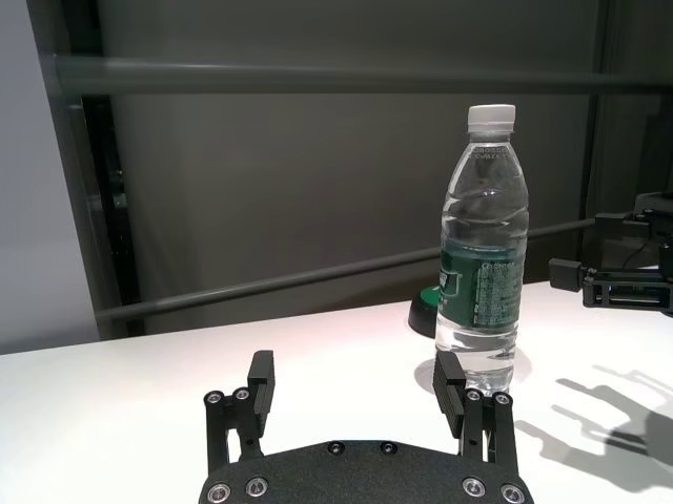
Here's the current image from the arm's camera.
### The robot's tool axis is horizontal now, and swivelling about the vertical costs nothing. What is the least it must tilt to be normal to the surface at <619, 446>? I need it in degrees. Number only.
90

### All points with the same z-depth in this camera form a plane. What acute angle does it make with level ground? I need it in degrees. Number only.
75

